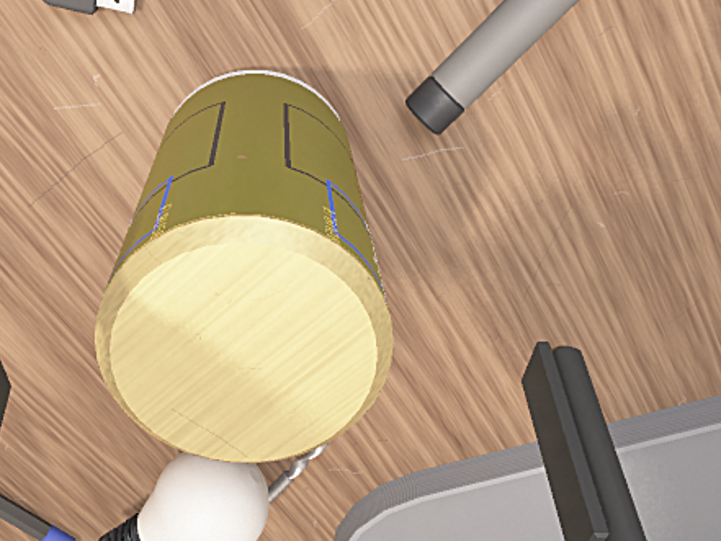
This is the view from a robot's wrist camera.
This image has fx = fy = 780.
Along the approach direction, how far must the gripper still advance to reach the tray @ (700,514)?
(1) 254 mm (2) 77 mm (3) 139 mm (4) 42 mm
2
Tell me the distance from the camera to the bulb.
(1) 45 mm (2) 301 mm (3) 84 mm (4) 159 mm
2
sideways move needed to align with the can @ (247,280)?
left by 4 mm
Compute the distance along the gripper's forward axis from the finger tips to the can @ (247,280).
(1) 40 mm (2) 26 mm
2
